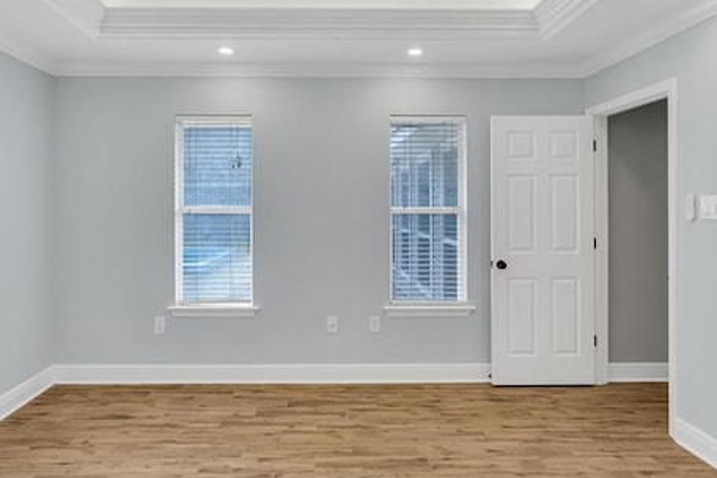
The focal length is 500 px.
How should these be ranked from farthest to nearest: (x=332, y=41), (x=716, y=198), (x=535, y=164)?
(x=535, y=164), (x=332, y=41), (x=716, y=198)

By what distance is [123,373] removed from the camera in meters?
3.96

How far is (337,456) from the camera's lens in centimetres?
288

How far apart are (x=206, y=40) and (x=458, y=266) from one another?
2588mm

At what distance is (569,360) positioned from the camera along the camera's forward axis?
4.09 m

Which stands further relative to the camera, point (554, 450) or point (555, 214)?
point (555, 214)

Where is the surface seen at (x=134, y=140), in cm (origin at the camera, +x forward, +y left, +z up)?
(387, 179, 79)

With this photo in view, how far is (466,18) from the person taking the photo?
330cm

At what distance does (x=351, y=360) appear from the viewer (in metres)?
4.09

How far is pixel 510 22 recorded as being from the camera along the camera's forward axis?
11.0ft

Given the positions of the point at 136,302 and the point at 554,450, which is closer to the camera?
the point at 554,450

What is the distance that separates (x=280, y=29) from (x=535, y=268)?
2.61 m

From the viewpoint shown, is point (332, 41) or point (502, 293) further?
point (502, 293)

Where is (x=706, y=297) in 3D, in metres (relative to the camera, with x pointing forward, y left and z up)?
(2.96, -1.93, -0.32)

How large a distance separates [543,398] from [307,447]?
1.87 meters

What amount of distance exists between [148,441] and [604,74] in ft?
13.3

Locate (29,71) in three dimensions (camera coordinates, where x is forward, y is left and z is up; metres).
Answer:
(3.46, 2.40, 1.22)

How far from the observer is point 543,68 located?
13.3 feet

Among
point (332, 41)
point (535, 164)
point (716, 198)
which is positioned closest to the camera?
point (716, 198)

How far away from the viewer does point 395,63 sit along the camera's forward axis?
389 cm

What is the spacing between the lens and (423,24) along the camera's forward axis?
10.8ft

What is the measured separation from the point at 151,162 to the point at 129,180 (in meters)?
0.22

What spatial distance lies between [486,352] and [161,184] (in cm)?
294
